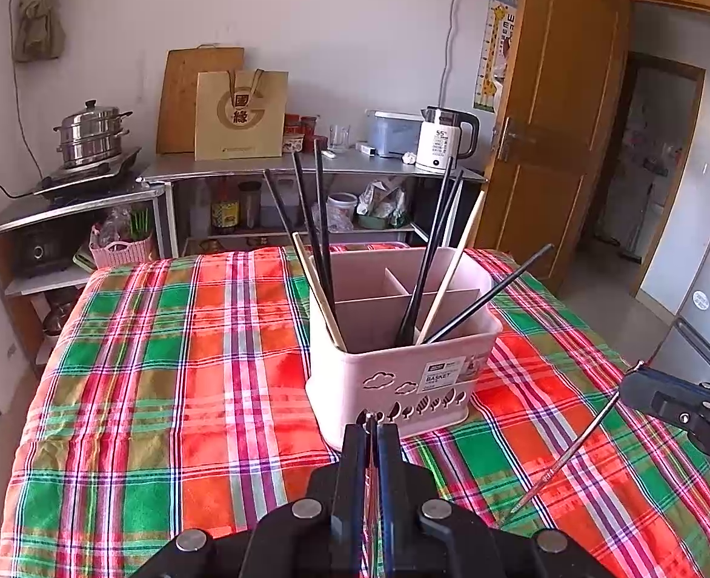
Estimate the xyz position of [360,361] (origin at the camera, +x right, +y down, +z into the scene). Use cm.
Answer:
(0.4, 4.9, 24.9)

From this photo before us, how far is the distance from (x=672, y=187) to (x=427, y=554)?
3.090 m

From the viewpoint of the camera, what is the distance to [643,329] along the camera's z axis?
6.491 ft

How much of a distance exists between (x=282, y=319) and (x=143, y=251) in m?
0.857

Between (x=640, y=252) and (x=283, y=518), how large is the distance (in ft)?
14.147

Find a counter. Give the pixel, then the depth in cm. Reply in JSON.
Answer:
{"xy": [111, 200], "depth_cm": 90.9}

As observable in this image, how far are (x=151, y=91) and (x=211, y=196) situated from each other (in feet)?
1.766

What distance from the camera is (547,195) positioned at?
4.918 ft

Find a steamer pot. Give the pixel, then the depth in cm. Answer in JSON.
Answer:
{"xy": [91, 133], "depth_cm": 92.4}

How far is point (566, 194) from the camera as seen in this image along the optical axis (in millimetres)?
1553

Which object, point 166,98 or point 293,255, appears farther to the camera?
point 166,98

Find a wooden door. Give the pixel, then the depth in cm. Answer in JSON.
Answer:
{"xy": [553, 114], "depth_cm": 127.4}

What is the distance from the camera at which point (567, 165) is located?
145.7cm

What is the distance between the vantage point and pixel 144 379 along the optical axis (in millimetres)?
331

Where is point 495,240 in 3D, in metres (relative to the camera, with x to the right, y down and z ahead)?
(0.595, -0.219, 1.513)

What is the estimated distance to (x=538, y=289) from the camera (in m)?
0.605

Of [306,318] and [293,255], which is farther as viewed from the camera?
[293,255]

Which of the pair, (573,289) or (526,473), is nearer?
(526,473)

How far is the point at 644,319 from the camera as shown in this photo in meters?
2.089

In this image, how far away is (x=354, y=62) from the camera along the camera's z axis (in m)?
1.368
